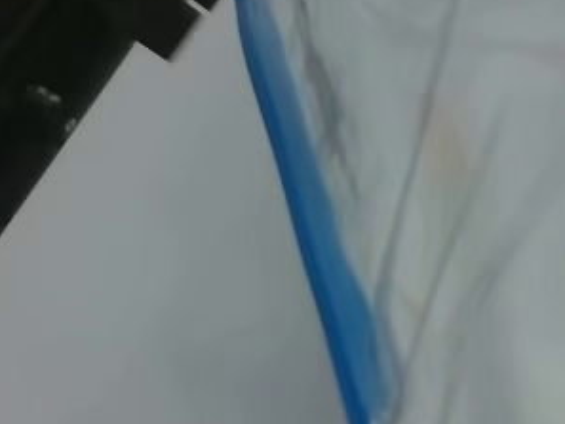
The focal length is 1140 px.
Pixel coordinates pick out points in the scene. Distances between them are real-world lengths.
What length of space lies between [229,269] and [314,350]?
9.9 cm

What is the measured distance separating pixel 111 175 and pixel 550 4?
49.8 centimetres

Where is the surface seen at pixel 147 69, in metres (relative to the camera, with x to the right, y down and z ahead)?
(-0.090, -0.095, 0.778)

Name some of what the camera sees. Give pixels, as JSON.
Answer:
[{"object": "blue zip strip", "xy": [297, 208]}]

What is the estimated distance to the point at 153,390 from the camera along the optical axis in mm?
858

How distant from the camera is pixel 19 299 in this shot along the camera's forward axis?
812 mm

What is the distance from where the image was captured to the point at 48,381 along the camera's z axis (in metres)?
0.837

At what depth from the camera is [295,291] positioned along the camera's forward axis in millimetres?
860

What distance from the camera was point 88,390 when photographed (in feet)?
2.778

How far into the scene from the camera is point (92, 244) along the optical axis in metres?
0.810

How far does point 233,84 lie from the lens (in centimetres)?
79.7

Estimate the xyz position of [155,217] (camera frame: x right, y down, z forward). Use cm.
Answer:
(-9.0, 0.4, 81.4)

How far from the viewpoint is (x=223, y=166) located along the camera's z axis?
814 mm
